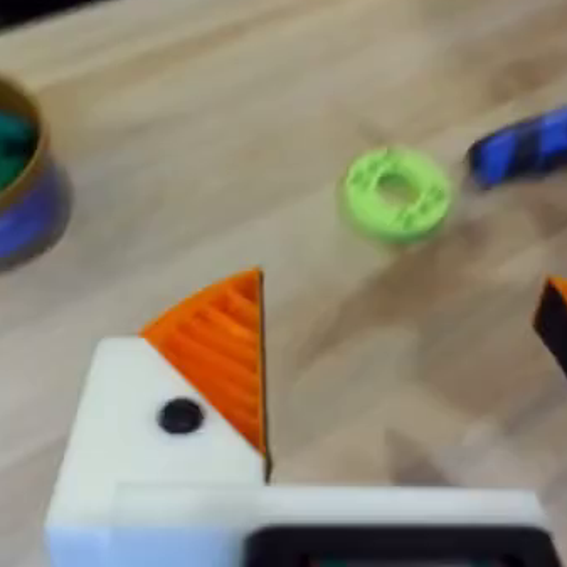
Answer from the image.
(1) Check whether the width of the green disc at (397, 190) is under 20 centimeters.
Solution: yep
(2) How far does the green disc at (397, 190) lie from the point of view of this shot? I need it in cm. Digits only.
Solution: 53.1
